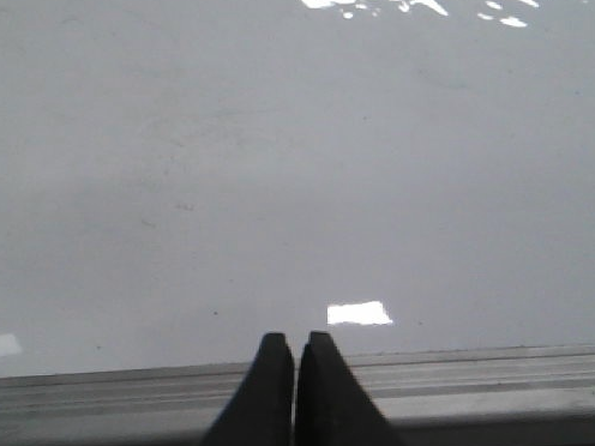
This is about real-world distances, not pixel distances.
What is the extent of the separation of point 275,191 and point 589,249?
0.098m

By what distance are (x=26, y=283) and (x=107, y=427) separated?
49mm

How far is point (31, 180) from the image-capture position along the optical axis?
18.3cm

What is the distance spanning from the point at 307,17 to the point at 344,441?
14.6 centimetres

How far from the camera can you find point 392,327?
0.181 meters

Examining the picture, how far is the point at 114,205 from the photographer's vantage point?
18.3 cm

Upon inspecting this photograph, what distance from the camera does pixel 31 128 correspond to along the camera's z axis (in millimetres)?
184

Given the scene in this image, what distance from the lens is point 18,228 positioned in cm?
18.1

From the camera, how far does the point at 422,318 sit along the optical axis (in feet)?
0.595

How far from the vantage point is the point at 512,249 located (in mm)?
183

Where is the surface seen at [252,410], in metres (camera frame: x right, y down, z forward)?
(-0.006, 0.026, 0.084)

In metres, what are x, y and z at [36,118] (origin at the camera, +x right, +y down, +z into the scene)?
(-0.081, -0.033, 0.185)

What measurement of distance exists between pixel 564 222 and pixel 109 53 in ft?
0.498

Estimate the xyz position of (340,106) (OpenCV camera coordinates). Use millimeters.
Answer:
(14, -37, 187)

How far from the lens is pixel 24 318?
0.590 feet

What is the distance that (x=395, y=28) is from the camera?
0.189m

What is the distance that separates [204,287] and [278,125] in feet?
0.182
